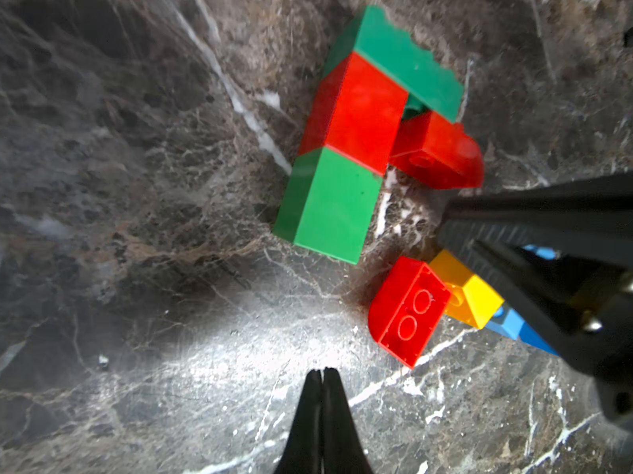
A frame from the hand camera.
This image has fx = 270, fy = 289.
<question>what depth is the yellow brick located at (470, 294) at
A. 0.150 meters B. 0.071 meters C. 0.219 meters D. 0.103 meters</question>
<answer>A</answer>
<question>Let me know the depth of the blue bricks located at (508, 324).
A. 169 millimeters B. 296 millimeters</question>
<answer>A</answer>
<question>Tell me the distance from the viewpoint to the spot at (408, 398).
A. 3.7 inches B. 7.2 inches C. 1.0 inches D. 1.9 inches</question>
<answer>B</answer>
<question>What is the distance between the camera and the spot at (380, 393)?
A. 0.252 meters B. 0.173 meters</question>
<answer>B</answer>
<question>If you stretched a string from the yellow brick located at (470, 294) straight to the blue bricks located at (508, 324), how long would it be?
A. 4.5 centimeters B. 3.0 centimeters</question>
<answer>A</answer>
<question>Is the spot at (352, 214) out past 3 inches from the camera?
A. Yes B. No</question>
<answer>A</answer>
